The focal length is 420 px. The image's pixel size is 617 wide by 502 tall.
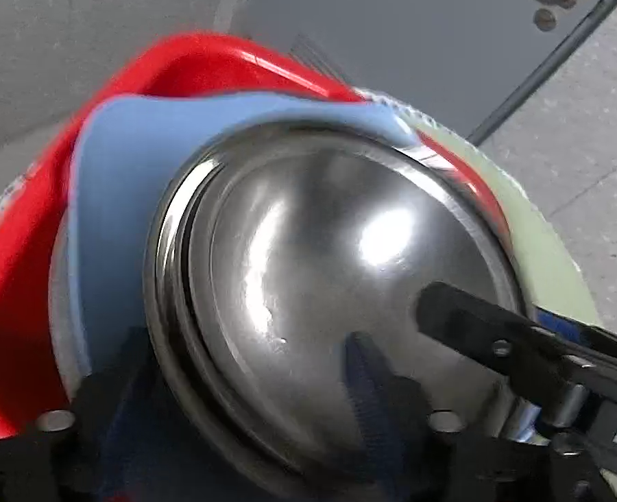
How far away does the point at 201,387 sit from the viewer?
0.103m

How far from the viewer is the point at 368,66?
2.741 ft

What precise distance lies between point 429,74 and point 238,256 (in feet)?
2.447

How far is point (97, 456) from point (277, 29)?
41.59 inches

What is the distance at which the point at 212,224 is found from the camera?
12.3cm

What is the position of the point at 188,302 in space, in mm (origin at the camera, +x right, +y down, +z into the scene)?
(-31, 14, 110)

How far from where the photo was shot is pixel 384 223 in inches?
6.35

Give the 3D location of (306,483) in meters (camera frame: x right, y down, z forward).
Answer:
(0.002, 0.058, 0.095)

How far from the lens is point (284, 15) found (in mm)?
910

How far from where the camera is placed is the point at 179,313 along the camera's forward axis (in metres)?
0.107

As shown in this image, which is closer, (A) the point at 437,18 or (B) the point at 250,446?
(B) the point at 250,446

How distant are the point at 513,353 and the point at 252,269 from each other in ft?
0.280

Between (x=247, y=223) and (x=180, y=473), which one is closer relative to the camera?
(x=180, y=473)

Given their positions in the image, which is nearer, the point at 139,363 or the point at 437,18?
the point at 139,363

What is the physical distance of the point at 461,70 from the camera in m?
0.691

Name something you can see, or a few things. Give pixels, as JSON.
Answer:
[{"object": "matte blue square plate", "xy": [136, 176]}, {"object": "pale green checked cloth", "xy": [554, 245]}, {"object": "glossy red plastic basin", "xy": [6, 286]}]

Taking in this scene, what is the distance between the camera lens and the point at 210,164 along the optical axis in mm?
127
